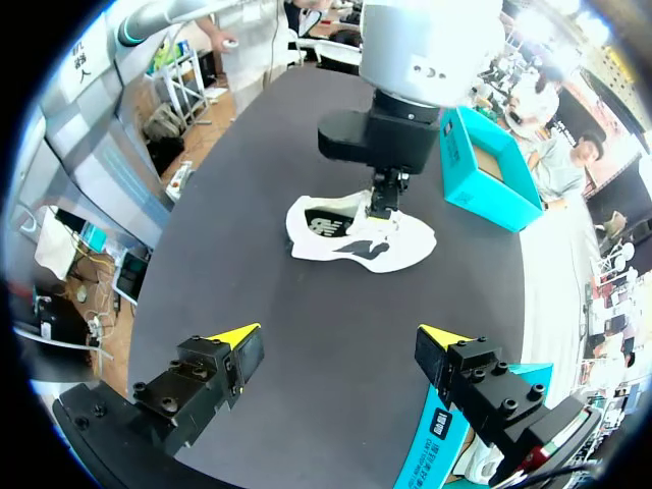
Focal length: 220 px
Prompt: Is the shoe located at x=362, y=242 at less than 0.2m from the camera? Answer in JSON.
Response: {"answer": false}

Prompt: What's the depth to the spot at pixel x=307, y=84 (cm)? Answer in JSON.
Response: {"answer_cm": 62.8}

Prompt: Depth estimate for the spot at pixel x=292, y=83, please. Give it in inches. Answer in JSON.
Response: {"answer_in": 24.4}

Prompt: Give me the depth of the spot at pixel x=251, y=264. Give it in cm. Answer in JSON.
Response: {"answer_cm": 38.0}

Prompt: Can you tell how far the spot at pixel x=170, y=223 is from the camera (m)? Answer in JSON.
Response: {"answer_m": 0.375}

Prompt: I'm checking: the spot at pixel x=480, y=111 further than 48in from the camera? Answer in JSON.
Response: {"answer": true}

